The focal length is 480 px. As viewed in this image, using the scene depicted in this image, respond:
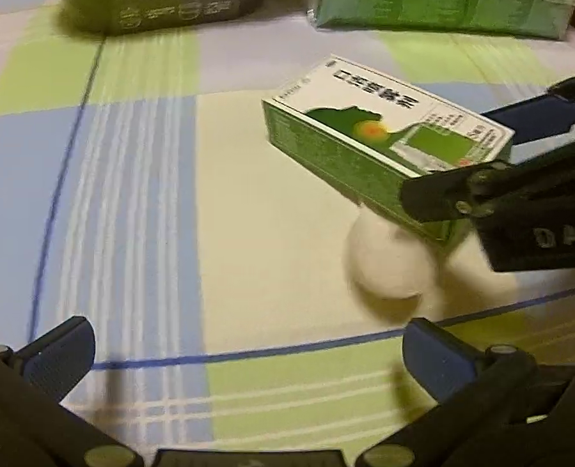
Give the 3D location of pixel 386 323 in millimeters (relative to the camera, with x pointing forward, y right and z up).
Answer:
(194, 42, -38)

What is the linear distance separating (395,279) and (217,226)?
0.279 ft

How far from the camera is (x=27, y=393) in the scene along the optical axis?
74 millimetres

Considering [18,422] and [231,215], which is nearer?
[18,422]

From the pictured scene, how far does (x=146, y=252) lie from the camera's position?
0.206m

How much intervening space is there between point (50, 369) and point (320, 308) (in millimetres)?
116

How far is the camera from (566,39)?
0.403 meters

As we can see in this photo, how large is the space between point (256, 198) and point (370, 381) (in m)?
0.104

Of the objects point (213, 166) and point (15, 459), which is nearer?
point (15, 459)

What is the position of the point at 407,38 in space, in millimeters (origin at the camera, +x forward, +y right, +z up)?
(355, 99, 156)

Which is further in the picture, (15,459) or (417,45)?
(417,45)

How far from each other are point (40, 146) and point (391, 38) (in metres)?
0.272

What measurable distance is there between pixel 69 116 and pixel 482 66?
0.305 meters

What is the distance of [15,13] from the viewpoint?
35.0 cm

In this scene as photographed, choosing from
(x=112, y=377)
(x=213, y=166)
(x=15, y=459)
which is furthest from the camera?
(x=213, y=166)

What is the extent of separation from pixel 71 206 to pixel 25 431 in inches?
6.82

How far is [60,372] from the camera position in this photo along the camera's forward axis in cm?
11.0

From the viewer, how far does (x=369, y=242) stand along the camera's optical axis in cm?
19.4

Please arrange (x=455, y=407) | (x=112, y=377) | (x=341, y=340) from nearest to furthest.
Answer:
(x=455, y=407), (x=112, y=377), (x=341, y=340)

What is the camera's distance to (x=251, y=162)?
248 mm

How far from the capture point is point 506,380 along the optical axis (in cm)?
8.3

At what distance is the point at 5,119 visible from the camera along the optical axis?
10.08 inches

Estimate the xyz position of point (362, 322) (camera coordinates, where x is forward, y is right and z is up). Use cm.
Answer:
(19.4, 3.1, -3.7)
